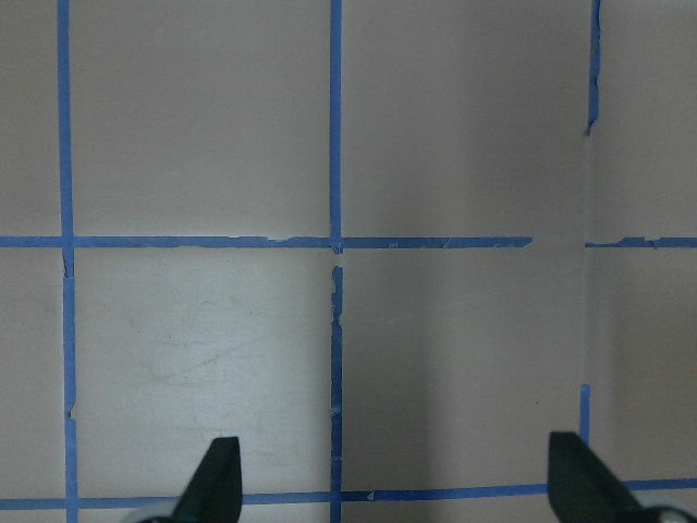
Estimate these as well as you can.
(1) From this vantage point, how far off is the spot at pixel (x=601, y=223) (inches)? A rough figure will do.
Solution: 19 inches.
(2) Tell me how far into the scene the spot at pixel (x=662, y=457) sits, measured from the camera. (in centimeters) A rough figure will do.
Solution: 50 centimeters.
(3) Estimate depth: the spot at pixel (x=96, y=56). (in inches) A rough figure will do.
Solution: 18 inches.
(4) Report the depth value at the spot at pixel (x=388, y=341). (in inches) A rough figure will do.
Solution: 19 inches.
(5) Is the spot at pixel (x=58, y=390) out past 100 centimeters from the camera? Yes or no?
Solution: No.
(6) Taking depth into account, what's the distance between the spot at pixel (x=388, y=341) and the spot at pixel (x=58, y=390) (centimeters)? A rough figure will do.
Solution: 30 centimeters.
